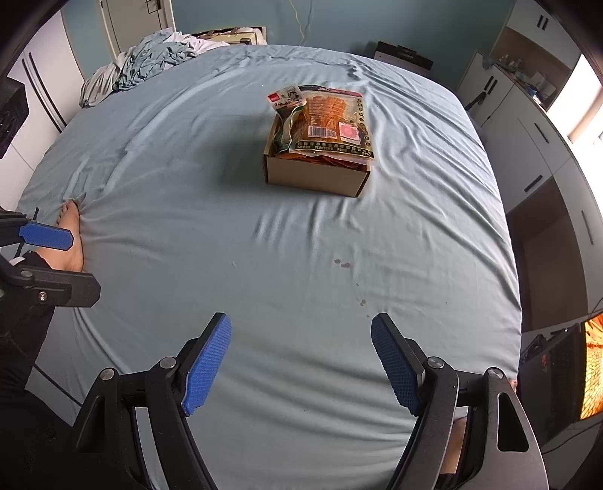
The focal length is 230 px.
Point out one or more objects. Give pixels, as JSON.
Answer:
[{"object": "wrinkled light blue sheet", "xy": [188, 181]}, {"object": "brown cardboard box", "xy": [314, 175]}, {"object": "orange snack bag", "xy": [334, 123]}]

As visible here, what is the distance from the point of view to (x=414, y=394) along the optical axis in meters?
0.06

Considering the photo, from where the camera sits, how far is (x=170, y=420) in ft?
0.15
